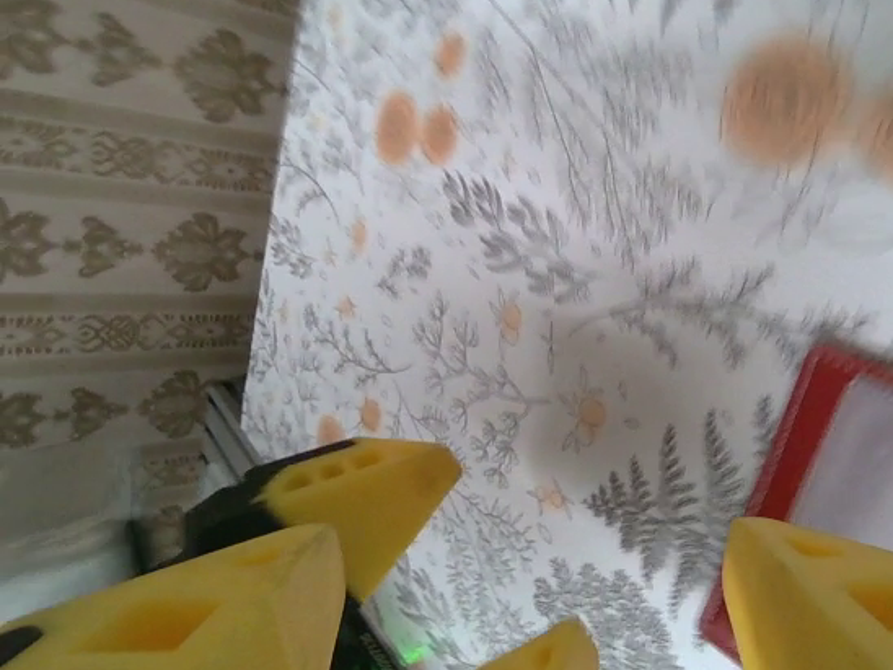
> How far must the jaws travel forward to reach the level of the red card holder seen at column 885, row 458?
about 7.1 centimeters
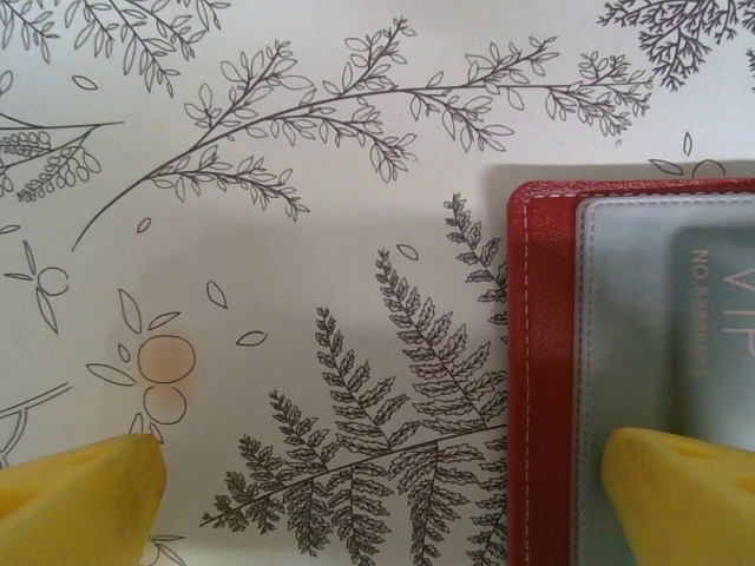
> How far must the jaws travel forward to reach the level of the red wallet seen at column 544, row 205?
about 2.0 centimeters
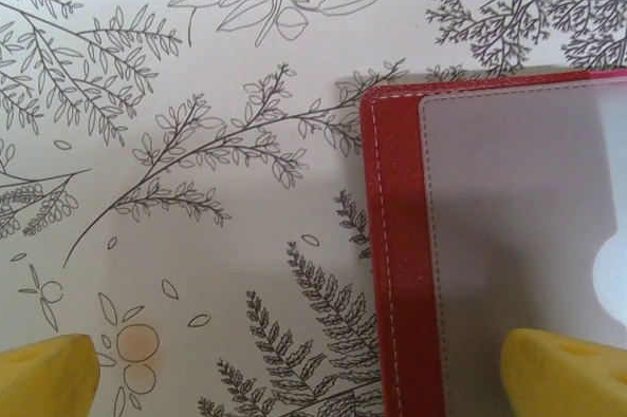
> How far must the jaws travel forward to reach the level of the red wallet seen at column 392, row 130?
about 3.5 centimeters
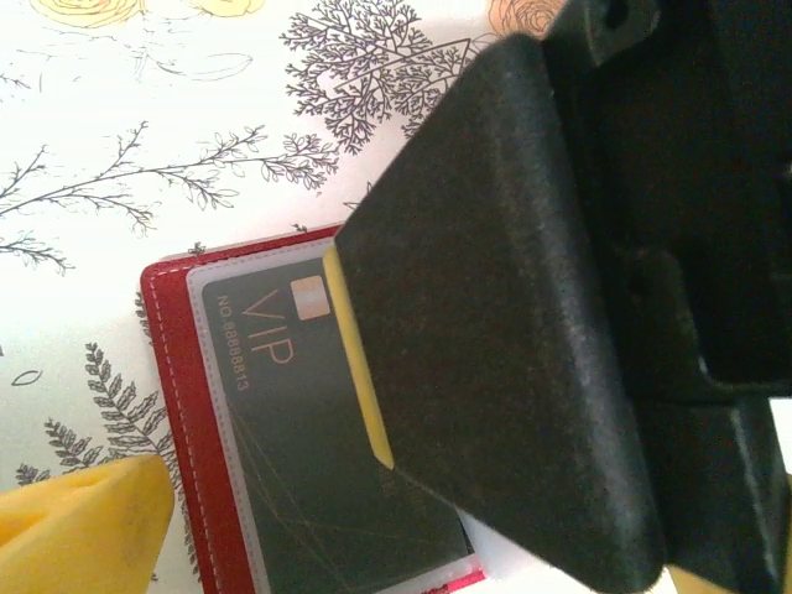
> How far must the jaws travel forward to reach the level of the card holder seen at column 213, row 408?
about 3.2 centimeters
